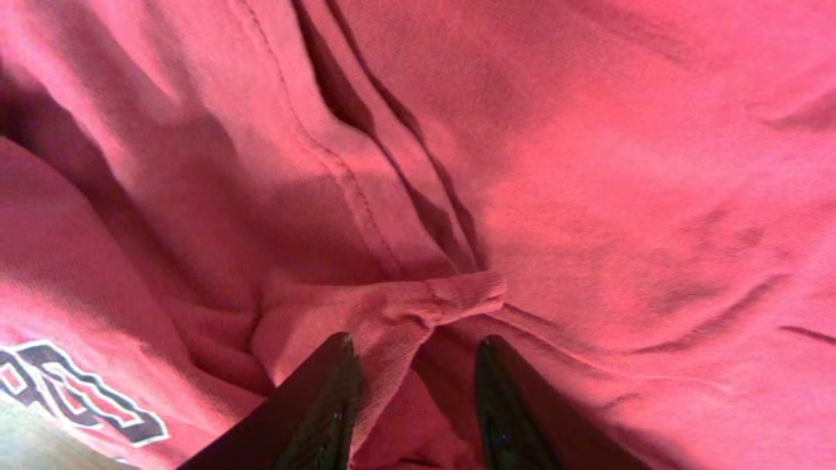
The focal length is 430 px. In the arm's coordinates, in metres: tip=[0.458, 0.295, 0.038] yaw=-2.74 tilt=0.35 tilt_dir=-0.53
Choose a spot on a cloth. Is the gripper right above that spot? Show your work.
Cloth: pixel (431, 303)
Where the gripper would land: (441, 326)
Error right in the image ≈ -0.001 m
Error up in the image ≈ 0.013 m
Image right, in the arm's axes = (cos(yaw), sin(yaw)) = (cos(-2.74), sin(-2.74)) = (-0.920, -0.391)
Image up, in the arm's axes = (-sin(yaw), cos(yaw)) = (0.391, -0.920)
Move = error right × image right + error up × image up = -0.001 × (-0.920, -0.391) + 0.013 × (0.391, -0.920) = (0.006, -0.012) m
New position = tip + move = (0.458, 0.295) + (0.006, -0.012) = (0.464, 0.283) m
Distance to move = √(0.006² + (-0.012)²) = 0.013 m
Lined up (within 0.02 m)? 0.013 < 0.02, so yes
